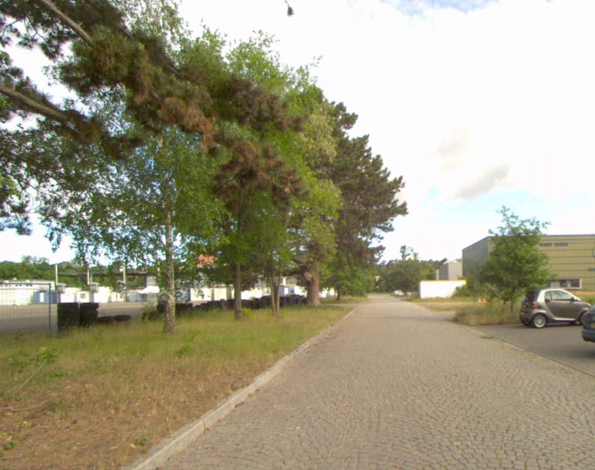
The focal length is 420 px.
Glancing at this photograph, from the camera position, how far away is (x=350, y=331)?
1755cm

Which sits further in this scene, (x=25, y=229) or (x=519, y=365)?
(x=25, y=229)

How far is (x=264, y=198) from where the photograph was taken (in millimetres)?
8672

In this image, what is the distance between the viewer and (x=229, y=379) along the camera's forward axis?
24.3 ft

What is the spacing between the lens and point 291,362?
32.5ft

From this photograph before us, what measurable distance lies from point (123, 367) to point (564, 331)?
1435cm

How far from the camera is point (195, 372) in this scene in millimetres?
7677

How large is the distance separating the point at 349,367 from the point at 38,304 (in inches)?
486

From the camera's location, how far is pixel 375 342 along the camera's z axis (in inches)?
513

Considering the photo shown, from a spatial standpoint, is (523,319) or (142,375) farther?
(523,319)

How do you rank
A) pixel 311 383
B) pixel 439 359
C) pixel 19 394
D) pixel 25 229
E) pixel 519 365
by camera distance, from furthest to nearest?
pixel 25 229
pixel 439 359
pixel 519 365
pixel 311 383
pixel 19 394

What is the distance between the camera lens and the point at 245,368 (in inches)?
323

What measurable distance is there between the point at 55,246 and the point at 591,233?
75.7 meters

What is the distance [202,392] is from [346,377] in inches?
109

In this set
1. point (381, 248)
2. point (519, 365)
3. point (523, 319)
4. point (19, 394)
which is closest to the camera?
point (19, 394)

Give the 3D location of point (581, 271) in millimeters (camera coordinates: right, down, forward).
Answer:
(48310, 5638, 62861)

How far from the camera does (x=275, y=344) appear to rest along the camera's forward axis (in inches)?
428

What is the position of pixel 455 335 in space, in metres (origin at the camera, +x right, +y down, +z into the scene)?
(6.00, 3.69, 14.52)

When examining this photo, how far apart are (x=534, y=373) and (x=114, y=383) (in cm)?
753

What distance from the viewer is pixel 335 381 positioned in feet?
25.1

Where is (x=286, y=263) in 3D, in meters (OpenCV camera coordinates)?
(-0.26, 1.31, 19.07)

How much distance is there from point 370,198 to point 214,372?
19195mm

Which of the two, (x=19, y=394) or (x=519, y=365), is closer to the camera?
(x=19, y=394)
